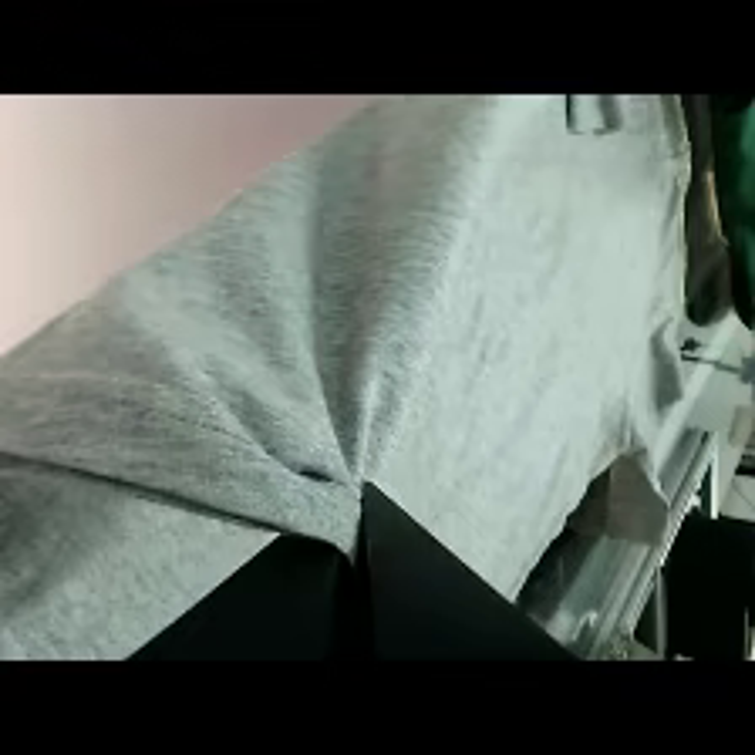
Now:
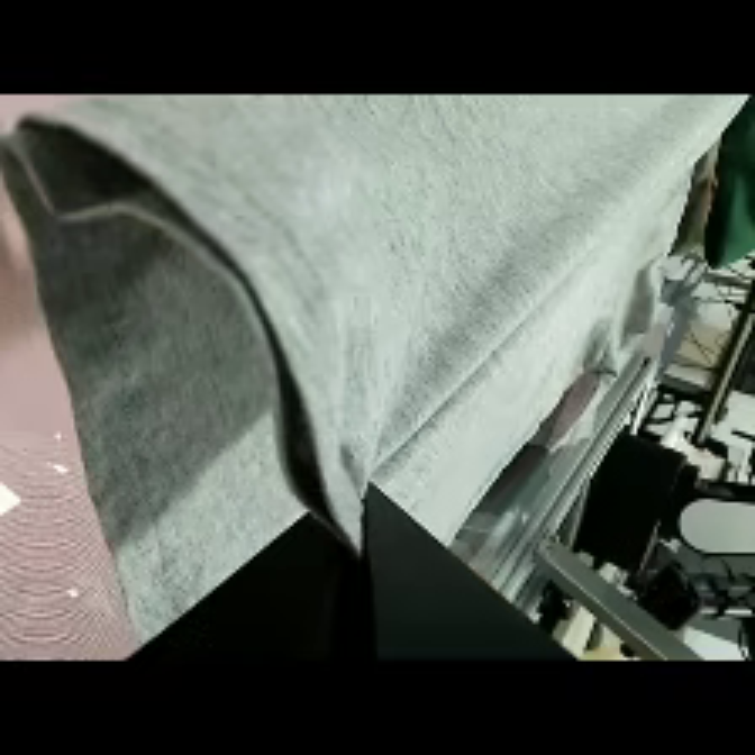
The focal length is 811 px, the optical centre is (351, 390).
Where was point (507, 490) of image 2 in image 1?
[554, 586]
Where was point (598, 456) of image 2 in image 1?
[665, 543]
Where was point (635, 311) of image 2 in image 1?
[661, 381]
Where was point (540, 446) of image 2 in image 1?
[585, 537]
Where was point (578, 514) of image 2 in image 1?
[658, 610]
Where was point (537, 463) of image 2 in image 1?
[586, 555]
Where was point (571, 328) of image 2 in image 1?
[576, 409]
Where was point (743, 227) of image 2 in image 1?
out of view
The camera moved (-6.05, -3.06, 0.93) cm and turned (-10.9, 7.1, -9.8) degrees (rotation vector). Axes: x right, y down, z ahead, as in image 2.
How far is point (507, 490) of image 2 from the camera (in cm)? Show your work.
Same point in image 1: (554, 586)
Lens distortion: small
Without the rotation = (554, 586) rotated by (10.9, -7.1, 9.8) degrees = (424, 448)
Shift in x = 424 − 507 = -83 px
Pixels from centre = 424 − 351 = 73 px
Depth = (focal length × move right − pixels from centre × move ahead) / shift = (811 × (-6.05) − 73 × 0.93) / (-83) = (-4906.55 − 67.89) / (-83) = -4974.44 / (-83) = 59.9 cm
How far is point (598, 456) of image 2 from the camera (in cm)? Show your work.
Same point in image 1: (665, 543)
Lens distortion: small
Without the rotation = (665, 543) rotated by (10.9, -7.1, 9.8) degrees = (533, 424)
Shift in x = 533 − 598 = -65 px
Pixels from centre = 533 − 351 = 182 px
Depth = (focal length × move right − pixels from centre × move ahead) / shift = (811 × (-6.05) − 182 × 0.93) / (-65) = (-4906.55 − 169.26) / (-65) = -5075.81 / (-65) = 78.1 cm
